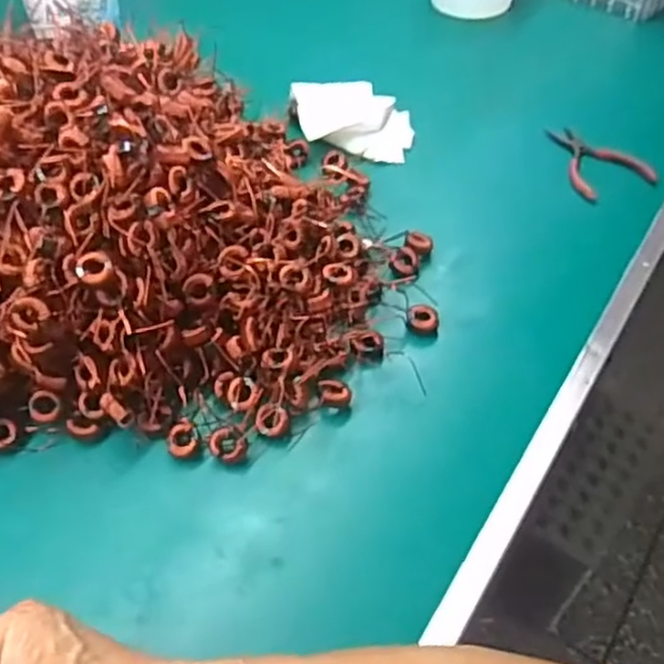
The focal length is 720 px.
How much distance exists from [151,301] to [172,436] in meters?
0.100

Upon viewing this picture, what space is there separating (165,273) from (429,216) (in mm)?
297

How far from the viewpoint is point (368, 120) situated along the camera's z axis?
778mm

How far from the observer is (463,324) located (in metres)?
0.625

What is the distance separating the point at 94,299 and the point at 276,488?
18.7 cm

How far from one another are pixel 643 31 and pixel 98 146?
0.763m

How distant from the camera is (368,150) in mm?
773

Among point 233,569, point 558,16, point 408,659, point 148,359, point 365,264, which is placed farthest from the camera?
point 558,16

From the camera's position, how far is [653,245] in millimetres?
683

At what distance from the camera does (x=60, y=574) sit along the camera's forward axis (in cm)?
46.1

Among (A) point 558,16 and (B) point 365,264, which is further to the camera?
(A) point 558,16

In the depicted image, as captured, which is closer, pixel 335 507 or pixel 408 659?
pixel 408 659

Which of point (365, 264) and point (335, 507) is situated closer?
point (335, 507)

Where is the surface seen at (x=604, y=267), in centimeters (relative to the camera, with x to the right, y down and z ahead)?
(24.1, -5.4, 66.8)

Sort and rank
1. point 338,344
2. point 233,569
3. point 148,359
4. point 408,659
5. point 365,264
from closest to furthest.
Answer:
point 408,659 → point 233,569 → point 148,359 → point 338,344 → point 365,264

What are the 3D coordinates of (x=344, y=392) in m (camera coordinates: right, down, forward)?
(0.007, 0.049, 0.553)

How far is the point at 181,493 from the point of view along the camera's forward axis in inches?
19.94

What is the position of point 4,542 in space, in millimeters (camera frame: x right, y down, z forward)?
(-225, 145, 474)

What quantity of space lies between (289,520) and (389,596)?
84 mm

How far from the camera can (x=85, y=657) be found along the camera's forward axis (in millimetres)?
346

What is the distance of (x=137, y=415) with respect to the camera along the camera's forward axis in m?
0.537

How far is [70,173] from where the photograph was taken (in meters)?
0.524

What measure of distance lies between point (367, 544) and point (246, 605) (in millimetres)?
91
